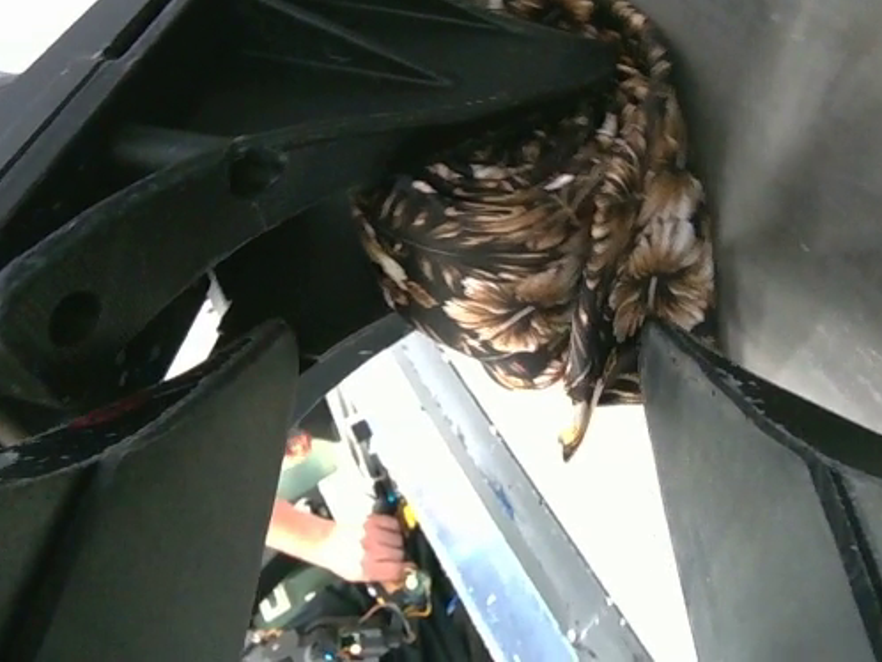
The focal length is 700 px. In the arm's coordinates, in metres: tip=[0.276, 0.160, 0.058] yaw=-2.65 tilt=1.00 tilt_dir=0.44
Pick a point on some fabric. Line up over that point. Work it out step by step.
Fabric: pixel (530, 250)
Spot straight below the gripper: (647, 243)
Offset right in the picture: about 0.008 m (as if seen from straight overhead; perspective puts the point's pixel left of the landing spot)
Offset up in the picture: about 0.031 m
Picture right, in the arm's axes = (cos(yaw), sin(yaw)) = (cos(-2.65), sin(-2.65)) = (-0.882, -0.472)
Picture up, in the arm's axes = (-sin(yaw), cos(yaw)) = (0.472, -0.882)
Move = offset right * picture right + offset up * picture up = 0.008 * (-0.882, -0.472) + 0.031 * (0.472, -0.882) = (0.008, -0.031) m
New position = tip + move = (0.276, 0.160) + (0.008, -0.031) = (0.284, 0.129) m
Length of the move = sqrt(0.008^2 + (-0.031)^2) = 0.032 m
Lined up to begin with (within 0.02 m)? 0.032 >= 0.02, so no
